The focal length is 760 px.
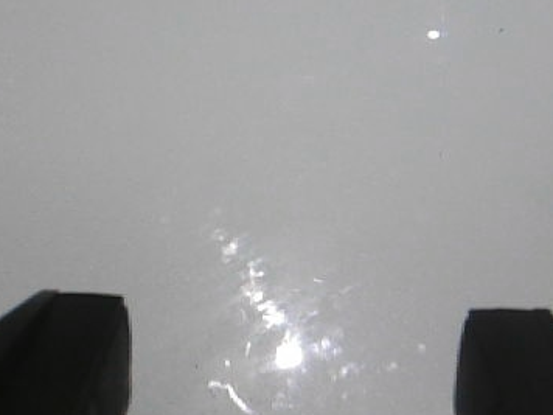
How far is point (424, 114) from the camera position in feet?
1.720

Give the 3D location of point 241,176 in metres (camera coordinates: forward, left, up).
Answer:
(0.499, 0.023, 0.020)

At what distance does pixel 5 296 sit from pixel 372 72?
0.960ft

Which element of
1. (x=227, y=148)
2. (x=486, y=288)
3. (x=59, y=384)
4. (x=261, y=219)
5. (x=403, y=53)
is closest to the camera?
(x=59, y=384)

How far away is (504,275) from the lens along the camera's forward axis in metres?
0.434

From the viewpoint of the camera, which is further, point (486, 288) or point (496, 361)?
point (486, 288)

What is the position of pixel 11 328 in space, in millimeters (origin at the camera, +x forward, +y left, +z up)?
(98, 33, -15)

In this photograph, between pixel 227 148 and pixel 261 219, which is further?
pixel 227 148

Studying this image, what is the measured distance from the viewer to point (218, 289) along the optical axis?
1.451 ft

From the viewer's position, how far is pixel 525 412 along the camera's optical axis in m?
0.087

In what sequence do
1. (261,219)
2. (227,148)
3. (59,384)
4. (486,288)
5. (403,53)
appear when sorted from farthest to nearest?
(403,53), (227,148), (261,219), (486,288), (59,384)

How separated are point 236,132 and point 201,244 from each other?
3.85 inches

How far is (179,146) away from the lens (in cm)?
52.0

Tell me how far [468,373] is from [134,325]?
345 mm

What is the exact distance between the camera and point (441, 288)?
17.00 inches

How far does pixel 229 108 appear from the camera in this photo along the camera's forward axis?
21.35 inches

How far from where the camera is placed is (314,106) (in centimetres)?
53.8

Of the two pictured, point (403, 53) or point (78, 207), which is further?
point (403, 53)

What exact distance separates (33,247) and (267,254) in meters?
0.143

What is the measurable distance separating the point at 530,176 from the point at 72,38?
1.199 ft

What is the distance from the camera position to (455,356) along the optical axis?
40.5cm

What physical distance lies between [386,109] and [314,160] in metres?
0.070

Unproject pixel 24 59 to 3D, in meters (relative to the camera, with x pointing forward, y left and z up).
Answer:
(0.593, 0.194, 0.114)
